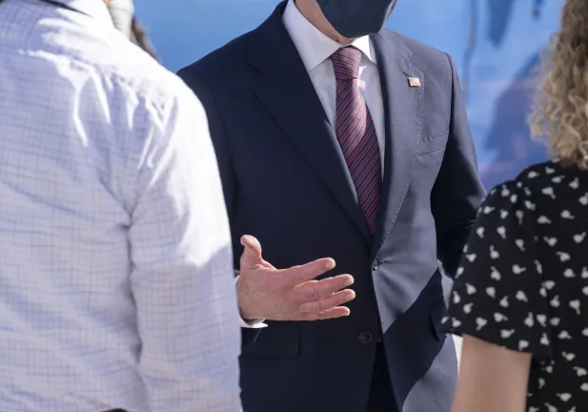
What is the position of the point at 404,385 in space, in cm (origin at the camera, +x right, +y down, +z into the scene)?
(23, 38, 280)

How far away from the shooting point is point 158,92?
6.62ft

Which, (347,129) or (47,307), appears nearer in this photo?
(47,307)

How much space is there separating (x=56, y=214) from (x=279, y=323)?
896mm

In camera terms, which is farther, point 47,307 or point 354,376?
point 354,376

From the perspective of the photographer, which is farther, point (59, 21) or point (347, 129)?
point (347, 129)

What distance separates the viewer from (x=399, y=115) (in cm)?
291

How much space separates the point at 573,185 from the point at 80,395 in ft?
2.70

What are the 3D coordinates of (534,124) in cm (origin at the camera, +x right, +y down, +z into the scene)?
(40, -14, 220)

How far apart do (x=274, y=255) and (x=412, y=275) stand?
30cm

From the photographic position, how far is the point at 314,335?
9.21ft

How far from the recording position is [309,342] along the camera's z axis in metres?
2.80

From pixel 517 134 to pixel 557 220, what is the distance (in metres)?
5.41

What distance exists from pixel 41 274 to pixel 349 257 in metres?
0.93

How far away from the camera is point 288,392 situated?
2.79m

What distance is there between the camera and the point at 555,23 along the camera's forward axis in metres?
7.33

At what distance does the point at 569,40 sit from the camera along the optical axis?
214 centimetres

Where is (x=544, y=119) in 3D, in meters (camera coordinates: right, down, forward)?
(0.42, -0.14, 2.20)

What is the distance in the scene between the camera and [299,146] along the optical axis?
9.21ft

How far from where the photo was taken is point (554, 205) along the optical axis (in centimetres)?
205

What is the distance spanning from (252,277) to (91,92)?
0.70 m
